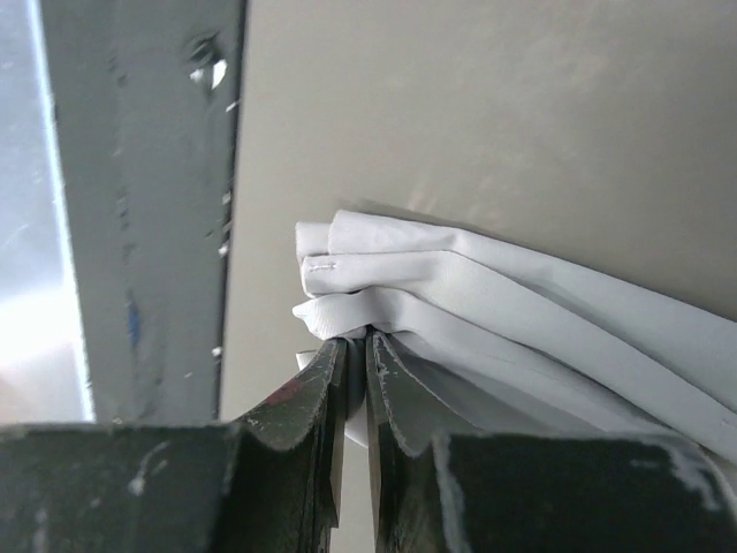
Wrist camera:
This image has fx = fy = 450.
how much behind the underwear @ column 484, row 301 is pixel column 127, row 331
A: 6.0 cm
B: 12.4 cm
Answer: B
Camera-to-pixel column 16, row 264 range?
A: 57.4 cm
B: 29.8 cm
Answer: B
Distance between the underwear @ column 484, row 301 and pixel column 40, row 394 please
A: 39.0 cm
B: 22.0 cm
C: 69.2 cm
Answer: A
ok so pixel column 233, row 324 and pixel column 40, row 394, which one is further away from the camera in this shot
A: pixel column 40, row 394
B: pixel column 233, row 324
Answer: A
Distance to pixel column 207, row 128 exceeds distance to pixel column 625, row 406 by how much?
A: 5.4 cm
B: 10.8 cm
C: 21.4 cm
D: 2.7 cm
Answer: A
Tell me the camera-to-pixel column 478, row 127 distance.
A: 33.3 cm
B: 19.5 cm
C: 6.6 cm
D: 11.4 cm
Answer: D
